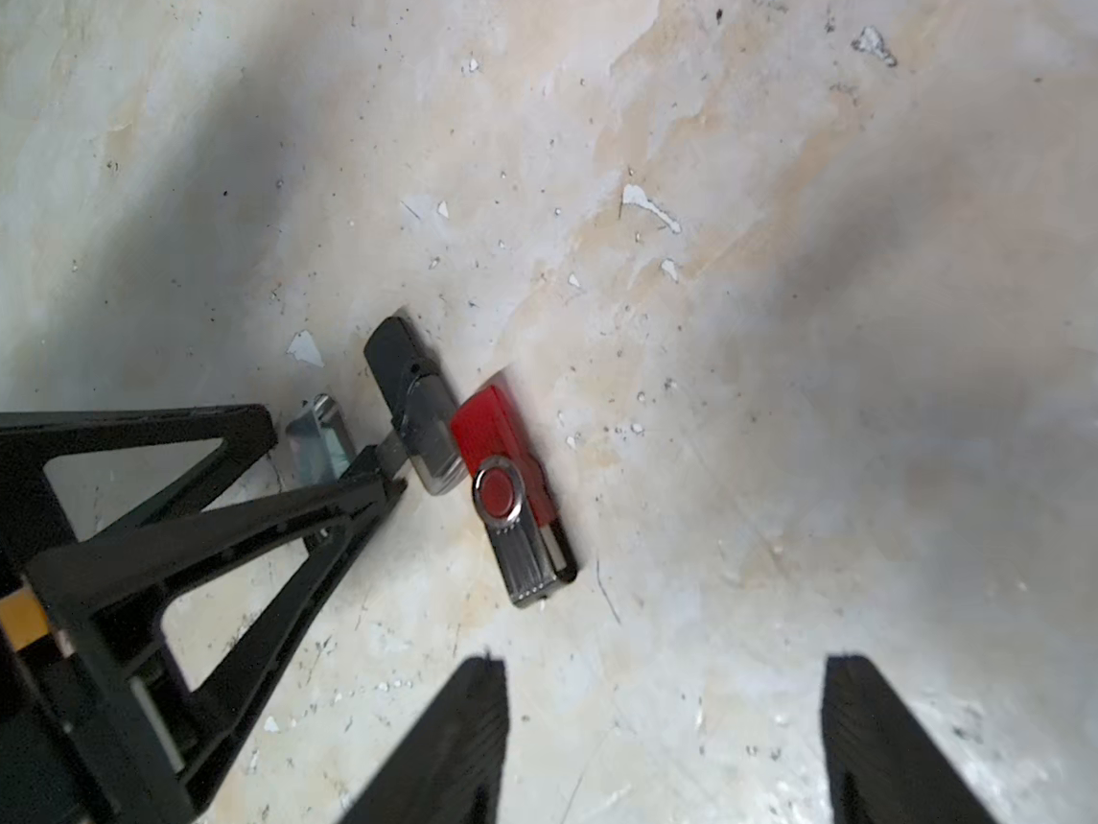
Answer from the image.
Along its longest axis, the red drive at [515, 504] measures 5.5 centimeters.
The physical width of the red drive at [515, 504] comes out to 2.0 centimeters.
